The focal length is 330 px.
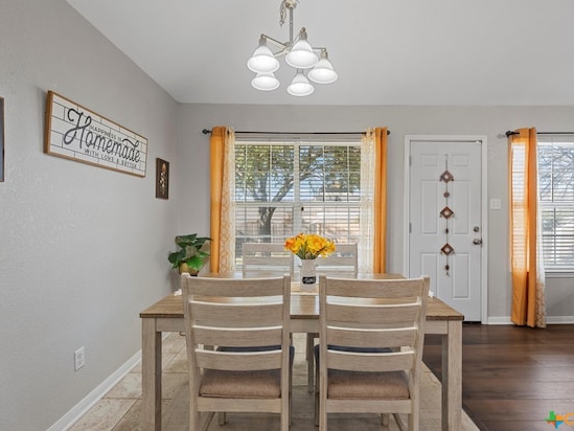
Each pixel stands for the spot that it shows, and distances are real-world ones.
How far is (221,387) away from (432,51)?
3.16 metres

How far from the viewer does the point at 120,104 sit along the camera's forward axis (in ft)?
8.58

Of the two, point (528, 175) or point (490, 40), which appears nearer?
point (490, 40)

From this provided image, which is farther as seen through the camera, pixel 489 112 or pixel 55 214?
pixel 489 112

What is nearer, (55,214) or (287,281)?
(287,281)

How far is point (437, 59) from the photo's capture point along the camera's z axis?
120 inches

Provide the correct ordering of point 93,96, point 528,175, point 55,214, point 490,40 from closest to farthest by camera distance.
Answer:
point 55,214
point 93,96
point 490,40
point 528,175

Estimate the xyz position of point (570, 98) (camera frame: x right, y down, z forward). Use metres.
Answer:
(3.12, -1.28, 3.53)

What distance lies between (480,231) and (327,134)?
6.72 feet

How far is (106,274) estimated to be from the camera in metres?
2.40

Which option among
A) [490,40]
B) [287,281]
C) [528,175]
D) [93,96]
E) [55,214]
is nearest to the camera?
[287,281]

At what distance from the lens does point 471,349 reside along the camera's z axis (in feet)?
9.69

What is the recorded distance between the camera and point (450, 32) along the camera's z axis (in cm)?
278

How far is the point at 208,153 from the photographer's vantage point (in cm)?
381

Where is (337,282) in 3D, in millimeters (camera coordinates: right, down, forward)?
(209, 279, 1357)

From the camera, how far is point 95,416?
6.75 feet

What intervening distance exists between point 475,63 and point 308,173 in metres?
1.94

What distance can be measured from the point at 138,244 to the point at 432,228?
3.03m

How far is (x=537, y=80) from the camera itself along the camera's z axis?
3.27 m

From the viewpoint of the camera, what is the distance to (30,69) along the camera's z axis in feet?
5.74

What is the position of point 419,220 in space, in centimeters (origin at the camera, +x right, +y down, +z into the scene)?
(151, 5, 370)

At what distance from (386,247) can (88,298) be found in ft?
9.31

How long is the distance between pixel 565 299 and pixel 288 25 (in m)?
4.14
